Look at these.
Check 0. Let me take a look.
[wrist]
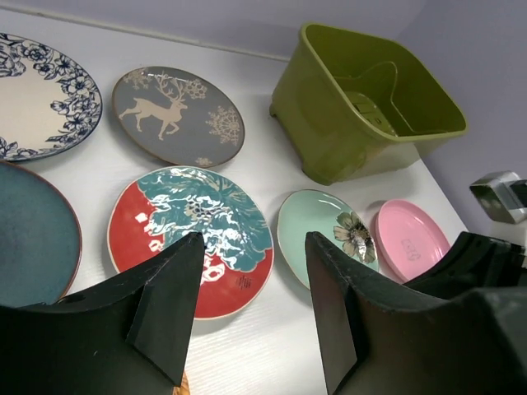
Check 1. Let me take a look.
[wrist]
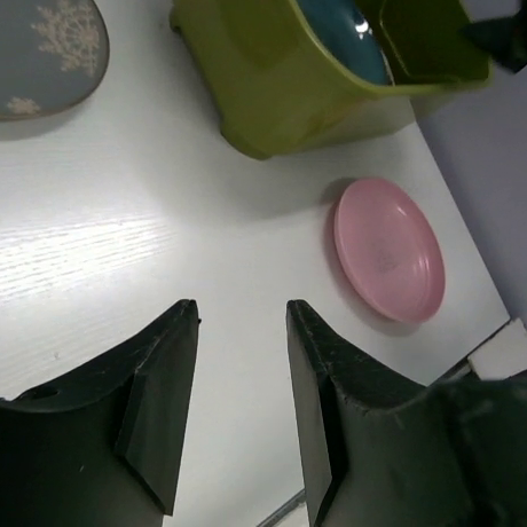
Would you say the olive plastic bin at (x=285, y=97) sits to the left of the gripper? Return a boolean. False
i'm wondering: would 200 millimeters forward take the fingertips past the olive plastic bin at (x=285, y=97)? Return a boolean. False
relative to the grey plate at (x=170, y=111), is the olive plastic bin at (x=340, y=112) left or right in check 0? right
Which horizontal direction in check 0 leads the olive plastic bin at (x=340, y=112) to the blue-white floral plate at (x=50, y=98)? left
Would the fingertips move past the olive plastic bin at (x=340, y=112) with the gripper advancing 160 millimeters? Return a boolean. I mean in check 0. False
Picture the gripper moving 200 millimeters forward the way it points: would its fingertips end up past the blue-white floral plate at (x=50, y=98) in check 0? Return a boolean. False
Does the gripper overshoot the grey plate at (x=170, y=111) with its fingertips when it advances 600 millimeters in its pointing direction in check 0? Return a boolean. True
